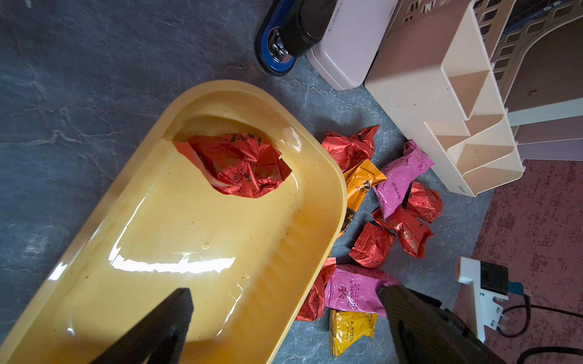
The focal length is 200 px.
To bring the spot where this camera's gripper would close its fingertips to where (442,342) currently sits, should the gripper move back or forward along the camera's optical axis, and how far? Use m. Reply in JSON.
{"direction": "back", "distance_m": 0.033}

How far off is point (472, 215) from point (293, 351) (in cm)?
54.3

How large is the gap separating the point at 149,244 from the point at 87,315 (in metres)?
0.063

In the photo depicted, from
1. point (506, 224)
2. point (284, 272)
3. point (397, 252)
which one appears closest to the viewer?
point (284, 272)

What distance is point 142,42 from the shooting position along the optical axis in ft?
0.492

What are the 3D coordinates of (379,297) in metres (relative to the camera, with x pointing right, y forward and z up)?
(0.126, 0.286, -0.153)

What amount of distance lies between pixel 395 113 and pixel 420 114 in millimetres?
32

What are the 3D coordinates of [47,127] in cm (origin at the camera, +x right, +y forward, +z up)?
(-15.9, 13.4, 3.3)

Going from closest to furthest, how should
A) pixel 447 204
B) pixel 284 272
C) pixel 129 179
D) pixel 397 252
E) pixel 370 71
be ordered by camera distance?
pixel 129 179 → pixel 284 272 → pixel 370 71 → pixel 397 252 → pixel 447 204

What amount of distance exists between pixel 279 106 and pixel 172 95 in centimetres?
9.2

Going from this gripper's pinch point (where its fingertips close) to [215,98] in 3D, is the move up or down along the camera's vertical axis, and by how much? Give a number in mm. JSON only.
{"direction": "up", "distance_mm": 100}

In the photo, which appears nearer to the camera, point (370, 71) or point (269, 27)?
point (269, 27)

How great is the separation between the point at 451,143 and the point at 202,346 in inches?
15.86

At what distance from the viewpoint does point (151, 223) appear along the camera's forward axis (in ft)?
0.554

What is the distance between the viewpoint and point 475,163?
34.0 cm

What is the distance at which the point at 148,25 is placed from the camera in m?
0.150

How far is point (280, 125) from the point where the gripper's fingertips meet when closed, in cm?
11.0

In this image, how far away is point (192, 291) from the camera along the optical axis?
0.644 ft

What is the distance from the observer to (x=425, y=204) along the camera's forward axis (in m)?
0.330

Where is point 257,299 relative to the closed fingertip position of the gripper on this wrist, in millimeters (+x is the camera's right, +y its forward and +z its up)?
(-33, 119, -67)

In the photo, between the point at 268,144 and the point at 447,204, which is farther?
the point at 447,204

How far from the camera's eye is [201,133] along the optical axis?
17.5 centimetres

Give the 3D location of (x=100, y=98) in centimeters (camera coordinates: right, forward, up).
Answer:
(-13.4, 14.4, 5.4)

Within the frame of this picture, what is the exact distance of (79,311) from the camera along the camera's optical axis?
0.508 ft

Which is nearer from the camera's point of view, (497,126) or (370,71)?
(370,71)

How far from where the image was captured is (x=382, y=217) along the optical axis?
307 millimetres
